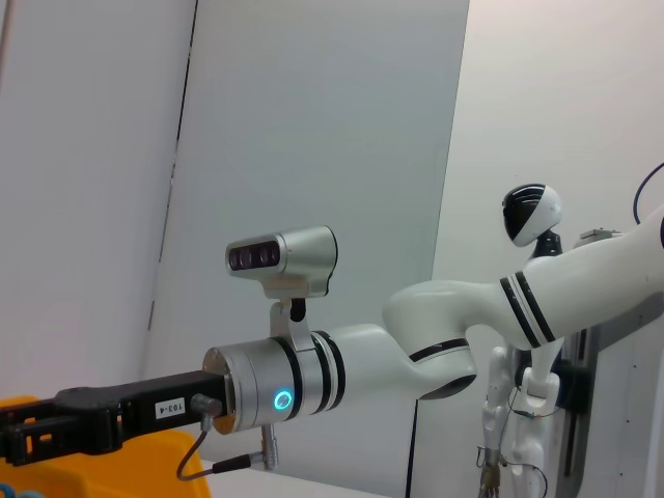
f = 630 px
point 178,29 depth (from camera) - 90 centimeters.
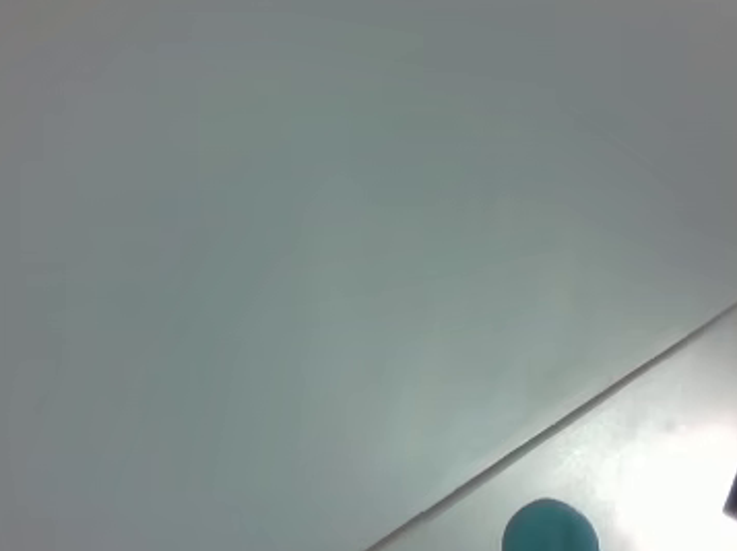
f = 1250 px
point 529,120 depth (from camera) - 55 centimeters.
